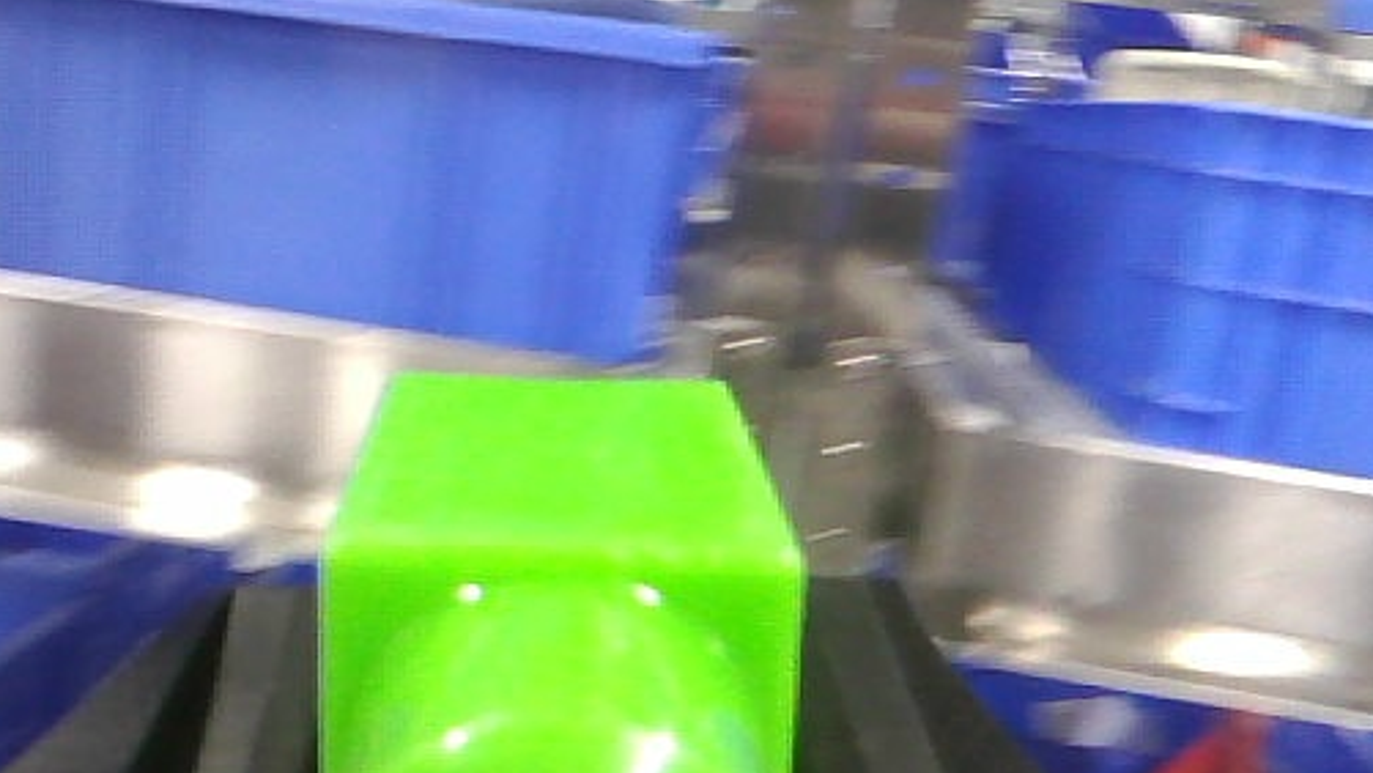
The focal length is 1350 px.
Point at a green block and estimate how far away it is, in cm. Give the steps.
Pixel: (560, 516)
Endpoints: (322, 690), (798, 690)
Size in the image = 798 − 322 = 476 px
True size ≈ 3.2 cm
Depth = focal length × true size / size in the image = 1350 × 3.2 / 476 = 9.1 cm
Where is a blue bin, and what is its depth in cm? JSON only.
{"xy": [308, 143], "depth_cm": 61.0}
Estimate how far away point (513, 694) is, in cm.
7.9
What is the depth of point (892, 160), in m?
0.633
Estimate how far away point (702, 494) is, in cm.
9.6
